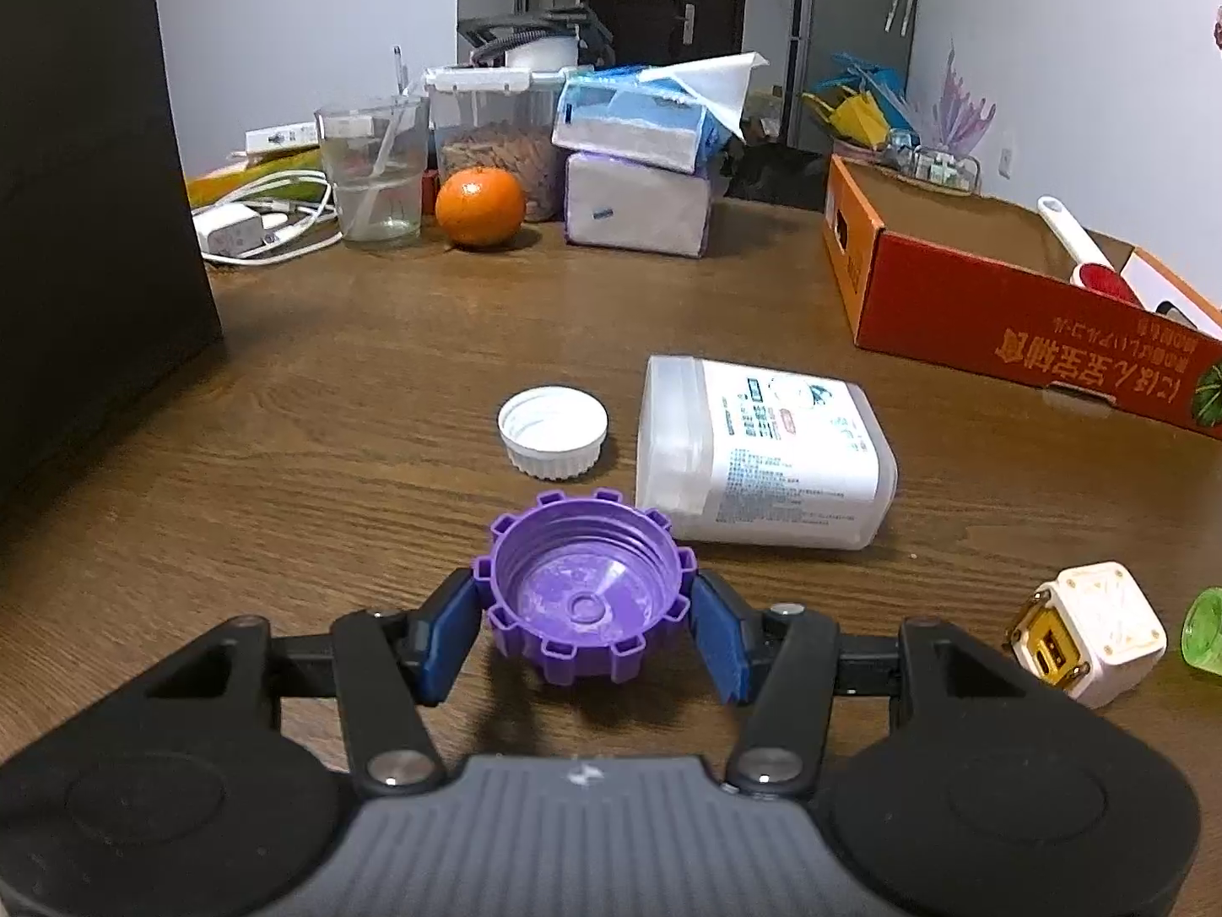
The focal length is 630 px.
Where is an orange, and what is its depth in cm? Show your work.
Pixel: (480, 205)
Opposite edges: (435, 206), (525, 206)
Apparent size = 525 − 435 = 90 px
Actual size ≈ 6.3 cm
Distance from the camera = focal length × actual size / apparent size = 630 × 6.3 / 90 = 44.1 cm
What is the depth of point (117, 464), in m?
0.229
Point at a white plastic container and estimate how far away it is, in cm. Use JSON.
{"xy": [743, 453], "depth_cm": 18.5}
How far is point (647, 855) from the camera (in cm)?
4.7
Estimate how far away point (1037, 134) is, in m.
1.260
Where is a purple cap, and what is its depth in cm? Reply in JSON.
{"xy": [583, 583], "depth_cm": 15.8}
